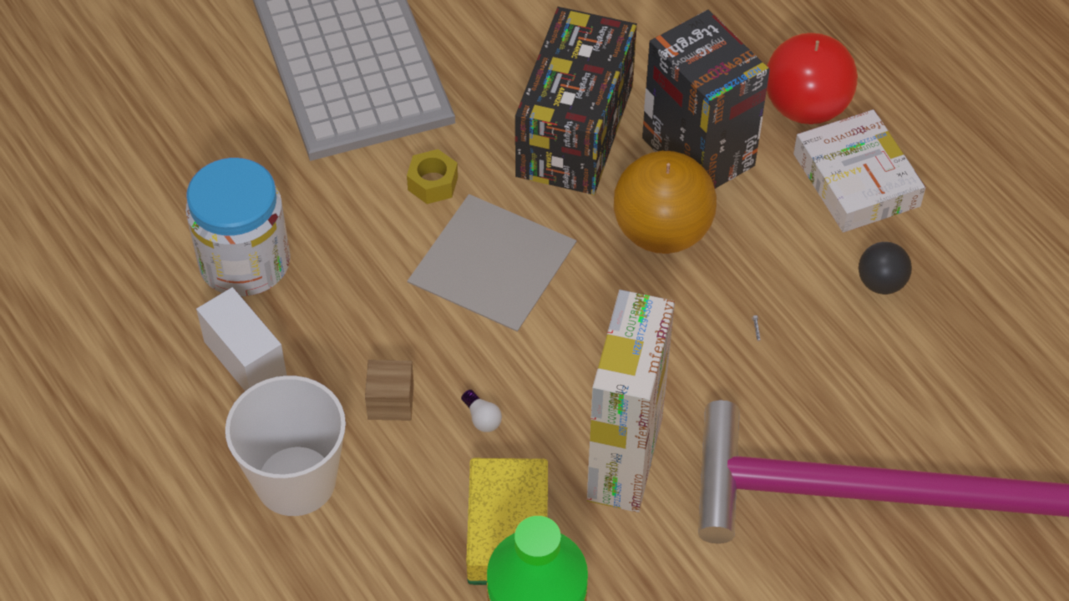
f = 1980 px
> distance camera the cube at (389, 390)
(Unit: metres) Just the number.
1.52
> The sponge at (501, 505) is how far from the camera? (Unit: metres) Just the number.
1.46
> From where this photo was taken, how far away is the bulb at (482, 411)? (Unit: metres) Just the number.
1.52
